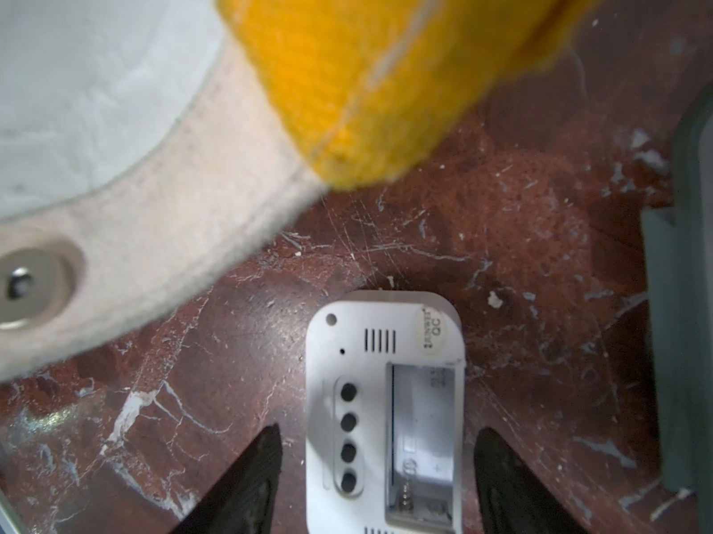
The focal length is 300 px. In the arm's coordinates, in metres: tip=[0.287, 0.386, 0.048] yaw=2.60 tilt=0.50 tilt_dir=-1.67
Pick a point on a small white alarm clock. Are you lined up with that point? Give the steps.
Small white alarm clock: at (383, 415)
Where the gripper would land: (381, 428)
Offset right in the picture ~ 0.001 m
Offset up in the picture ~ 0.004 m
Picture right, in the arm's axes = (cos(yaw), sin(yaw)) = (cos(2.60), sin(2.60)) = (-0.857, 0.516)
Picture up, in the arm's axes = (-sin(yaw), cos(yaw)) = (-0.516, -0.857)
Move = offset right * picture right + offset up * picture up = 0.001 * (-0.857, 0.516) + 0.004 * (-0.516, -0.857) = (-0.003, -0.003) m
New position = tip + move = (0.287, 0.386) + (-0.003, -0.003) = (0.284, 0.383) m
Length of the move = sqrt((-0.003)**2 + (-0.003)**2) = 0.004 m
Lined up (within 0.02 m)? 0.004 < 0.02, so yes
